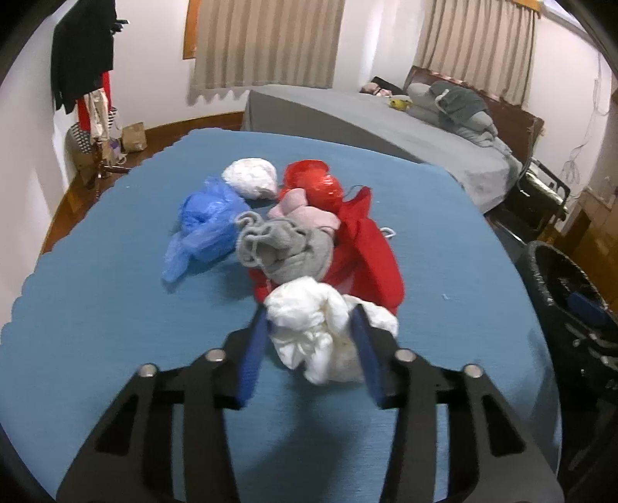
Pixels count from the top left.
Query: Could you figure out which of the surface at (322, 273) and the surface at (242, 281) is farther away?
a: the surface at (322, 273)
b: the surface at (242, 281)
Result: b
Query: I'd like the distance from the camera to the surface at (243, 191).
a: 21.9 centimeters
b: 13.2 centimeters
Result: a
Query: From the camera, how far is the surface at (130, 288)?
a: 15.2 centimeters
b: 7.2 centimeters
Result: a
Query: How much distance separates the camera from the surface at (208, 377)?
a: 29.9 centimeters
b: 13.7 centimeters
c: 6.3 centimeters
d: 2.9 centimeters
Result: c
Query: For this image, determine the depth of the surface at (395, 98).
a: 80.9 centimeters
b: 174.4 centimeters
c: 37.6 centimeters
Result: b
Query: For the log: distance between the surface at (130, 288) and the surface at (160, 312)?
a: 4.2 centimeters
b: 8.1 centimeters
Result: a
Query: In the actual world, the surface at (242, 281) is how far from the surface at (208, 377)?
a: 73.3 centimeters
b: 21.5 centimeters
c: 11.6 centimeters
d: 39.7 centimeters
Result: c
Query: Please report the distance between the lens and the surface at (160, 312).
a: 14.4 centimeters
b: 34.0 centimeters
c: 22.1 centimeters
Result: a
